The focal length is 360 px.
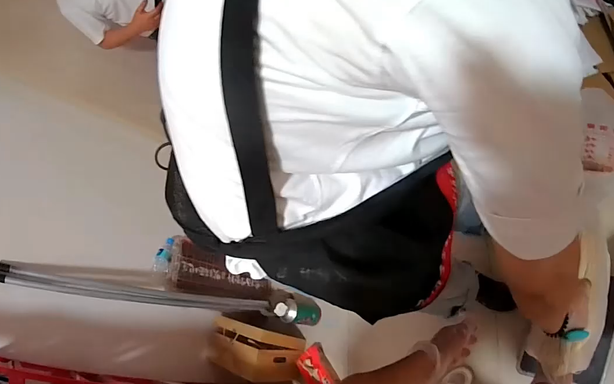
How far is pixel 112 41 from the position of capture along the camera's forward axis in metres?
1.261

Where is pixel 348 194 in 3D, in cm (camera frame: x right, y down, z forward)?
(4.4, 0.2, 37.6)

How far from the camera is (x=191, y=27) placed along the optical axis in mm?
232

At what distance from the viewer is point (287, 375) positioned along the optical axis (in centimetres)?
141.0

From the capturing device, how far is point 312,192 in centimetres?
35.8

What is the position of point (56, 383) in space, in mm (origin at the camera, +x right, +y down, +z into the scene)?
(-890, 672, 906)

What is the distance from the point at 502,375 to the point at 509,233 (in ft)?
3.217

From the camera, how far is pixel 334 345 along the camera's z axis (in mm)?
1408

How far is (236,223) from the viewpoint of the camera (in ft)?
1.238

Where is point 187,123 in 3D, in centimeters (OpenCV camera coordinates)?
(-10.4, -6.1, 29.8)

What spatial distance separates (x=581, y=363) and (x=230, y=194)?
64.1 centimetres

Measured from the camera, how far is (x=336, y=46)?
0.196 metres

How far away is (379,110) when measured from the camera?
248mm

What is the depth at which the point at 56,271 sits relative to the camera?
1194mm
